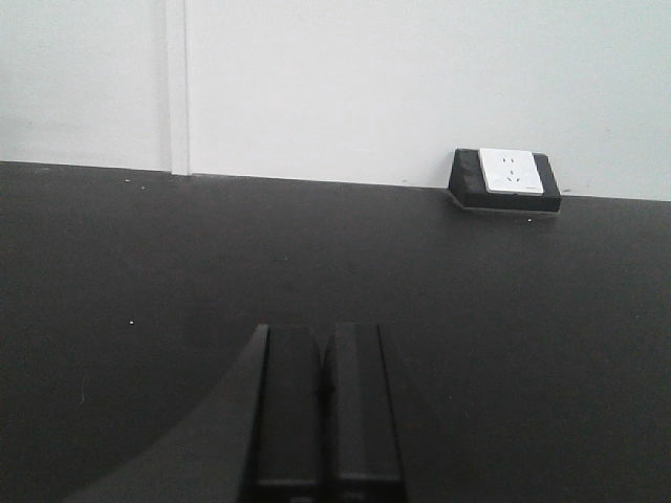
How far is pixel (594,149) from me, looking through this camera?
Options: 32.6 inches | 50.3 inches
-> 32.6 inches
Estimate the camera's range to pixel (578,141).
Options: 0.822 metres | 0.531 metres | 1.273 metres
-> 0.822 metres
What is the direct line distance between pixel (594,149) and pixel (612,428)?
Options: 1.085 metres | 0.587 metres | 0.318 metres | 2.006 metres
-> 0.587 metres
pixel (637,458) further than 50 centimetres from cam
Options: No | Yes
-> No
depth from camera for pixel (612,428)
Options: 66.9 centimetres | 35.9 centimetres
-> 35.9 centimetres
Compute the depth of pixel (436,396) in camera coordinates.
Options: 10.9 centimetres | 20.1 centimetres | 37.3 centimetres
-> 37.3 centimetres
